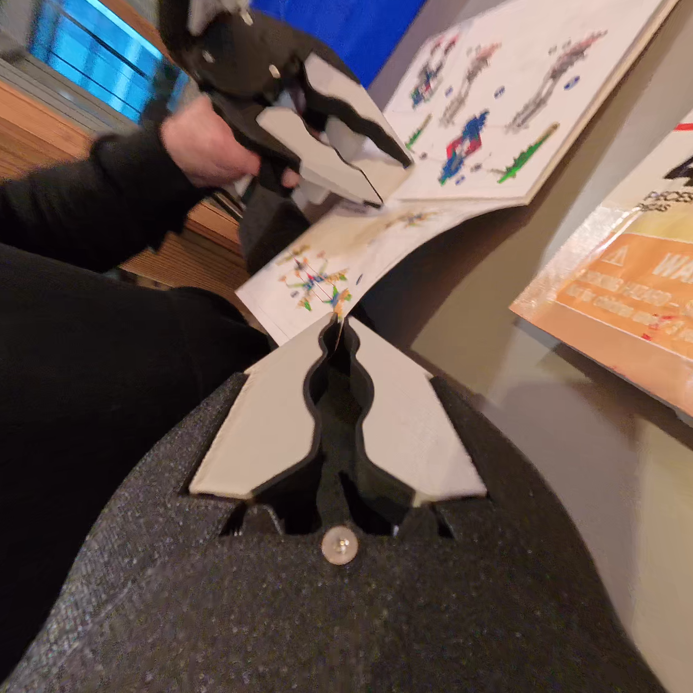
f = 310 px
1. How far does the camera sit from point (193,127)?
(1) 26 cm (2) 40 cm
1
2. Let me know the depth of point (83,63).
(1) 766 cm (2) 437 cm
2
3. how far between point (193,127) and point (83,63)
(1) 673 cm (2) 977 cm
1
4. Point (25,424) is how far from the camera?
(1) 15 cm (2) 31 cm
1
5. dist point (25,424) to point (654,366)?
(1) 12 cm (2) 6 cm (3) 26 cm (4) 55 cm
3
